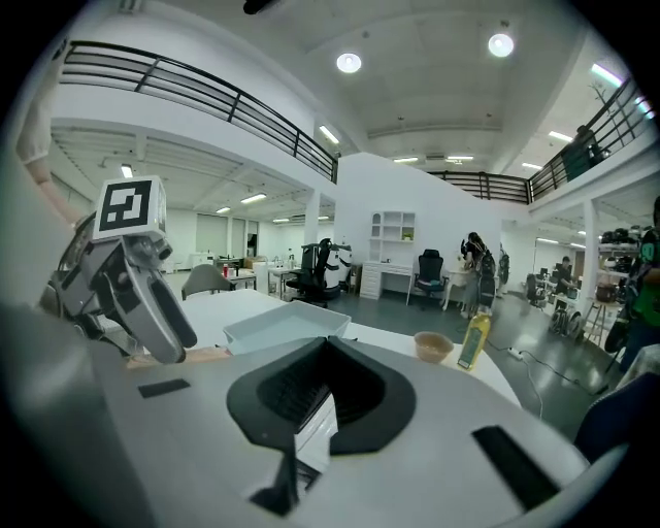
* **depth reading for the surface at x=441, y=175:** 12.8 feet
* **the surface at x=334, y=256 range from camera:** 10.0 feet
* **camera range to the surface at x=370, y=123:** 15.6 feet
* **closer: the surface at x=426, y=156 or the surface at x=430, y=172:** the surface at x=430, y=172
